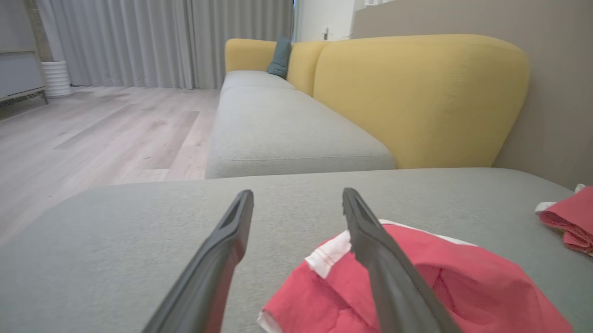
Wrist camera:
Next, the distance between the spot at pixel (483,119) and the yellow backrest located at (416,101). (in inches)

about 7.3 in

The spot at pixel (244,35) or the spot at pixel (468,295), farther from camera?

the spot at pixel (244,35)

